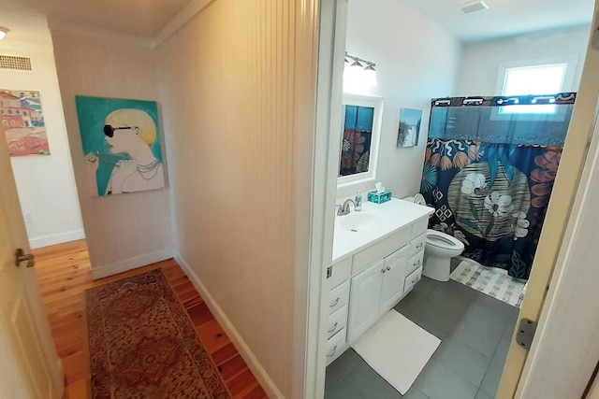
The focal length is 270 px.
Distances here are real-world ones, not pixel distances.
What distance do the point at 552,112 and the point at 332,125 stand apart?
266 cm

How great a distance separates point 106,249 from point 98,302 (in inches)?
20.8

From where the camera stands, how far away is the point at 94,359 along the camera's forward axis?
1771mm

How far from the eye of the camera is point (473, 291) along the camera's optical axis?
2.56 metres

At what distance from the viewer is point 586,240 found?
1.58 ft

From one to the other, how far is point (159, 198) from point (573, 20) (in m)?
4.42

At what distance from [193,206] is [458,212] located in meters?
2.87

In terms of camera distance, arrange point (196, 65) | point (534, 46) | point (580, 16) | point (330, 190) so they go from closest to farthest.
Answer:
1. point (330, 190)
2. point (196, 65)
3. point (580, 16)
4. point (534, 46)

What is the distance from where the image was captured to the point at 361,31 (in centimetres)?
204

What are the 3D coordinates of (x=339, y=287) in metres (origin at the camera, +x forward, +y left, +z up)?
(1.57, -0.23, -0.52)

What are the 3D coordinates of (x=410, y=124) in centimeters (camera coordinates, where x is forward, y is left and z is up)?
(278, -115, 78)

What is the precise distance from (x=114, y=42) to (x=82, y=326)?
91.2 inches

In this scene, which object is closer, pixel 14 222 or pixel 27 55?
pixel 14 222

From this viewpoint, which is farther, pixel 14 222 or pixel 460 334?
pixel 460 334

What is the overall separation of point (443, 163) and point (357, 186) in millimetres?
1366

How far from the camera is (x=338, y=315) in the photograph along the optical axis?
1638mm

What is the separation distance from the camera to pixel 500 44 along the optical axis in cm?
309

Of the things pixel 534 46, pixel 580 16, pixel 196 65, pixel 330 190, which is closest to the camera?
pixel 330 190

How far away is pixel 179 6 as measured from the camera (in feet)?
5.66

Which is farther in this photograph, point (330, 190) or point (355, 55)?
point (355, 55)

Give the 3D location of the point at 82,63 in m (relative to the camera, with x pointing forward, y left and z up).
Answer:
(2.17, 1.76, 1.11)

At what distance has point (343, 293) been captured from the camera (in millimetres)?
1632

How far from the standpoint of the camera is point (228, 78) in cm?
148
